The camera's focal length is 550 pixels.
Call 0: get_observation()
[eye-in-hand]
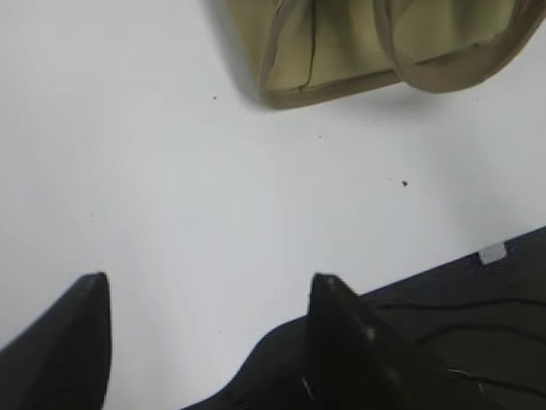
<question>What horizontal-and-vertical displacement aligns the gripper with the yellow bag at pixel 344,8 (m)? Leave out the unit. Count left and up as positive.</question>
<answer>-0.089, 0.044</answer>
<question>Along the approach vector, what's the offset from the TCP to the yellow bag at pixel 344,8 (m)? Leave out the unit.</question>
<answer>0.270</answer>
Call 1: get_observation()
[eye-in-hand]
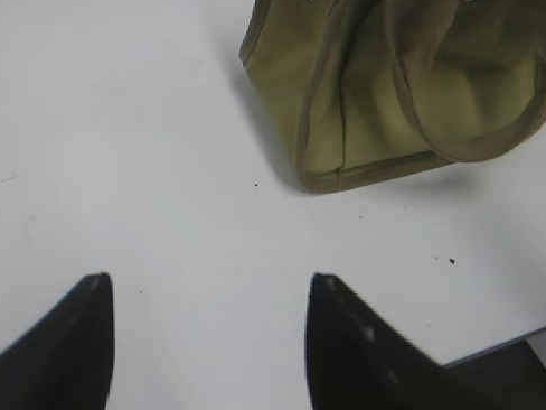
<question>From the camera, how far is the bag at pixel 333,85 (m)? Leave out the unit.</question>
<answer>0.376</answer>
